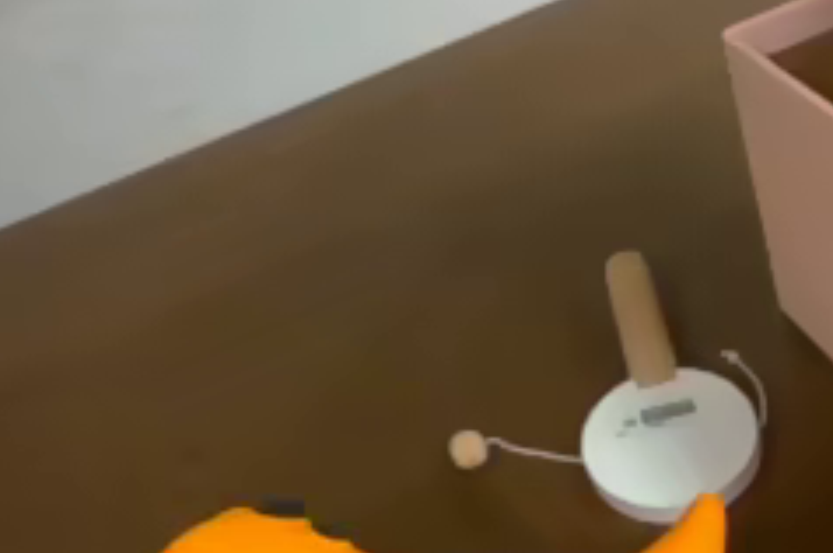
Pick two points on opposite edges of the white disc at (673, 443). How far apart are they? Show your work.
Physical size ≈ 5.1 cm
Edge pixels: (588, 474), (760, 413)
Size in pixels = √((760 − 588)² + (474 − 413)²) = 182 px
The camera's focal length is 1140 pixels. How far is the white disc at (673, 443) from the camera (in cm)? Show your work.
Depth = focal length × physical size / size in pixels = 1140 × 5.1 / 182 = 31.9 cm
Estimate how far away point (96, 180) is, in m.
0.633
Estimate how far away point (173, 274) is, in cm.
52.3
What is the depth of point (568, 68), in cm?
56.0
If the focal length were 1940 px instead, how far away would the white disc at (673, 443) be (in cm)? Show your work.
Depth = focal length × physical size / size in pixels = 1940 × 5.1 / 182 = 54.4 cm
